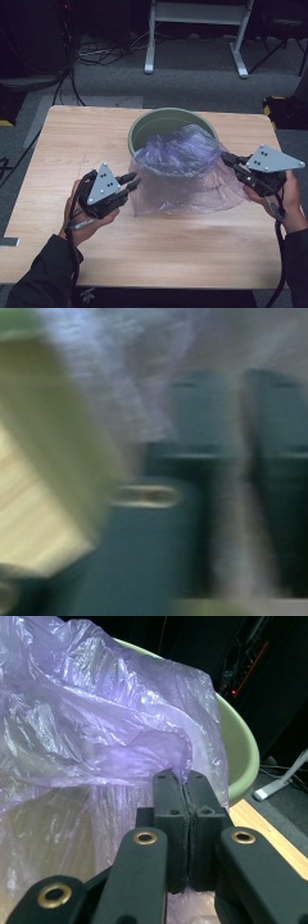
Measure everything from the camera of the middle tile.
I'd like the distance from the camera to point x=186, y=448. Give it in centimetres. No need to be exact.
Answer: 8 centimetres
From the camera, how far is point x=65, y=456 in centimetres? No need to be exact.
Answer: 18 centimetres
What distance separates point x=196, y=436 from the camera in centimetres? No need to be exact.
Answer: 9 centimetres
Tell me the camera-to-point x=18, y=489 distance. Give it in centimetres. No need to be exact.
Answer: 37 centimetres
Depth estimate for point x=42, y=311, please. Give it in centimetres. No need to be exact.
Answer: 11 centimetres
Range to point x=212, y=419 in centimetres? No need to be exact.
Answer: 9 centimetres
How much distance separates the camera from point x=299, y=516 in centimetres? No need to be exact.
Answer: 8 centimetres
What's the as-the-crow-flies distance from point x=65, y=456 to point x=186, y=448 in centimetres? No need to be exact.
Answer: 10 centimetres
